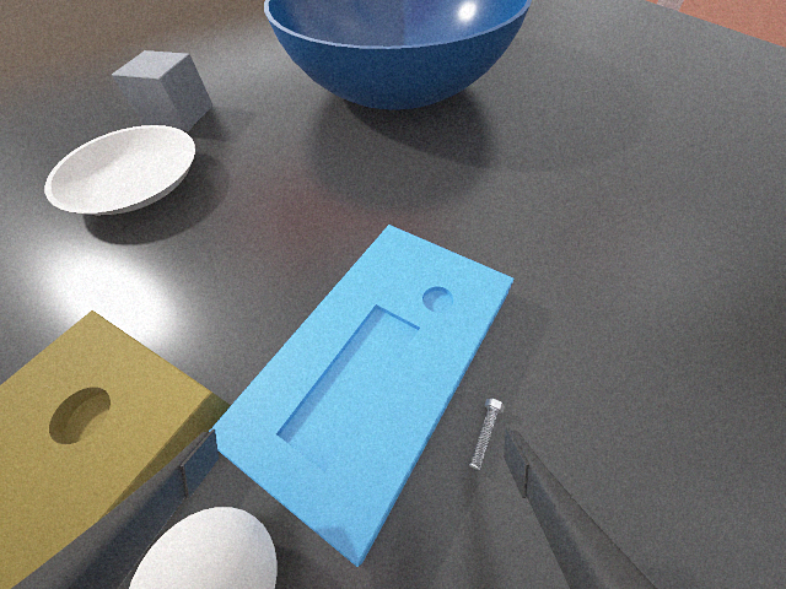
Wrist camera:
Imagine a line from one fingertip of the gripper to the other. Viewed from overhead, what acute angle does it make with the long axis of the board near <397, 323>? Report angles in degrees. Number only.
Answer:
58
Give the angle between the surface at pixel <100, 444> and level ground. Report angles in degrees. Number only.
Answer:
0
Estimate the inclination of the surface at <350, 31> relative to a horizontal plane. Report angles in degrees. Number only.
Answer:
45
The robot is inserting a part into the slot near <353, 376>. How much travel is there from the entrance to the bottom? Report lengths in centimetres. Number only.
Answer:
0.3
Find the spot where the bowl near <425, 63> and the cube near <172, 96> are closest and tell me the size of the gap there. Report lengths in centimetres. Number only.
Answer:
6.4
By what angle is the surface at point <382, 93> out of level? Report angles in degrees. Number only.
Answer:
54
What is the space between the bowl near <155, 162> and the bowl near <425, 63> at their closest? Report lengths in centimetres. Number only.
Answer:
8.4
